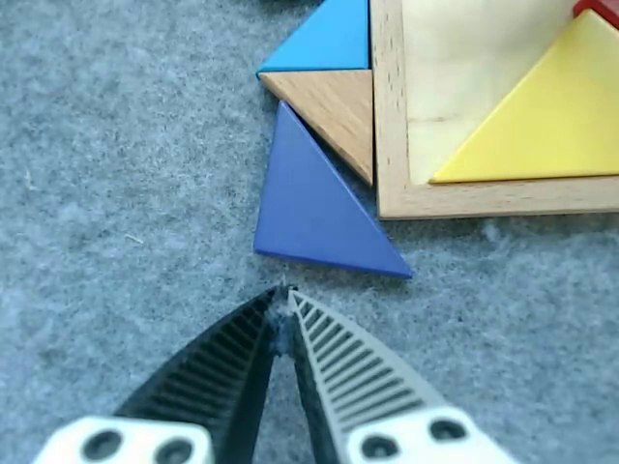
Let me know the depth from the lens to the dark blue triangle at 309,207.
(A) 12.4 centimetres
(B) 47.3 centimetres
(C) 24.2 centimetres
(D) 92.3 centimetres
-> (A)
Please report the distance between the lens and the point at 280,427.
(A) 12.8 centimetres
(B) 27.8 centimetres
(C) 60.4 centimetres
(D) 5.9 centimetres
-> (A)
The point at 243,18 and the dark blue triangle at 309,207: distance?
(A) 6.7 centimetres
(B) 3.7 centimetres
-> (A)
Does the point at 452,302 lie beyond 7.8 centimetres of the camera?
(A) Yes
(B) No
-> (A)
